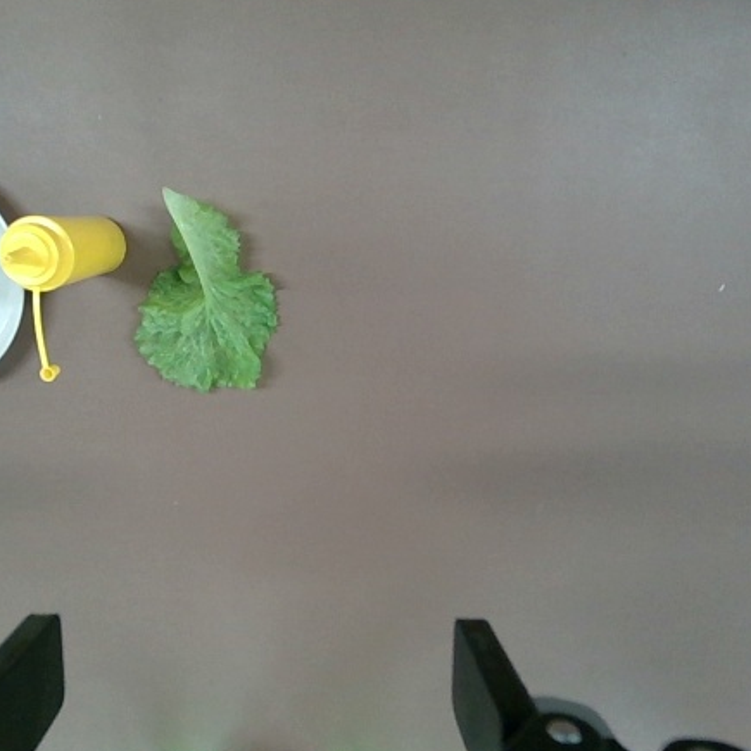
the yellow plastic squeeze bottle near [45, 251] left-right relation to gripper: left
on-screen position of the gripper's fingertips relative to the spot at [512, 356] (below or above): below
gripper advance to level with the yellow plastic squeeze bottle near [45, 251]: 26.2 centimetres
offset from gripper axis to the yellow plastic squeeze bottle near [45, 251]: left: 14.8 centimetres, then up: 11.7 centimetres
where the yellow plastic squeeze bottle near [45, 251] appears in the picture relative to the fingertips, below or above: above
